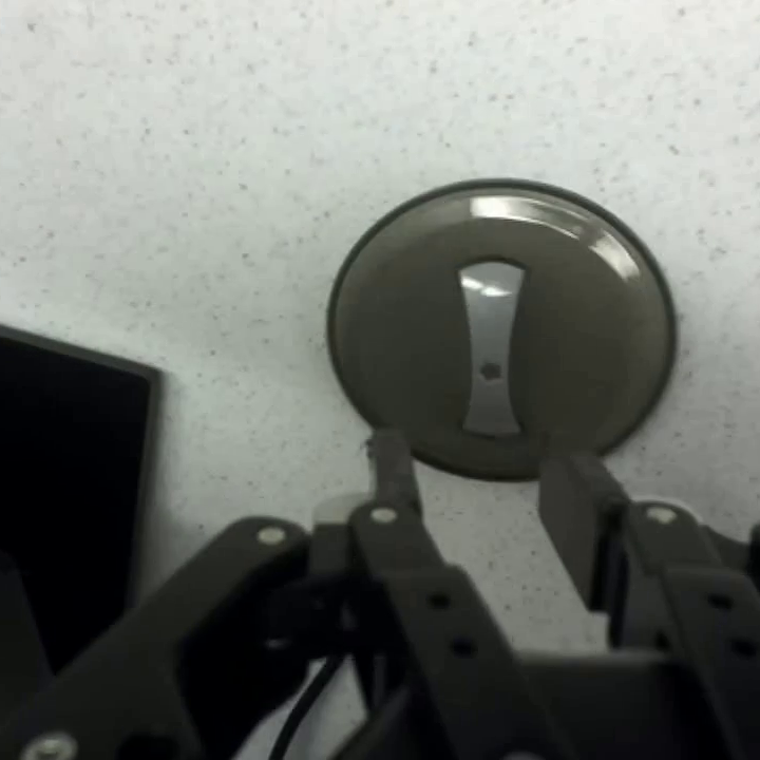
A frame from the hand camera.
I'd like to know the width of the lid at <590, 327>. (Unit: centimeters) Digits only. 11.7
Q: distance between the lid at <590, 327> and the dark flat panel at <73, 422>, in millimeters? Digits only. 193
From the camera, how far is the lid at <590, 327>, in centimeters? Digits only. 26.0
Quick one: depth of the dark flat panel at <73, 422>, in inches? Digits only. 11.7
